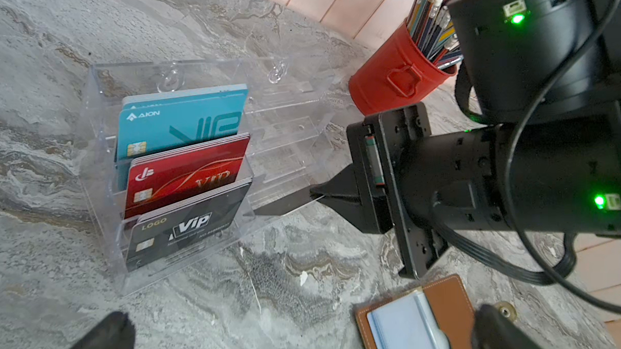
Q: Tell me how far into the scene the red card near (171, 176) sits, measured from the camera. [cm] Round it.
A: 22 cm.
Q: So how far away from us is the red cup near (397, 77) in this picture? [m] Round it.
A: 0.45 m.
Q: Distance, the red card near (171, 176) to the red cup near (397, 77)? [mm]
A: 323 mm.
